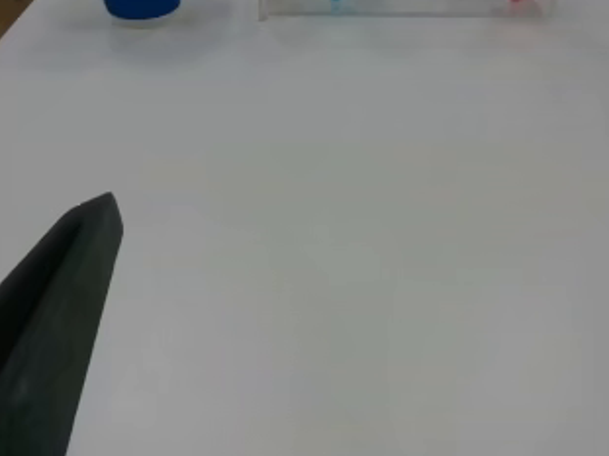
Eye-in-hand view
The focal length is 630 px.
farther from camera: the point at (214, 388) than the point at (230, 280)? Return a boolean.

false

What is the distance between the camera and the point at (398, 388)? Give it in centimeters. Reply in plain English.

The range from the camera to the point at (398, 388) is 25.3 cm.

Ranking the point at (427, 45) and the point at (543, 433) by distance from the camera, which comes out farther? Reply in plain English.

Of the point at (427, 45) and the point at (543, 433), the one with the larger depth is the point at (427, 45).

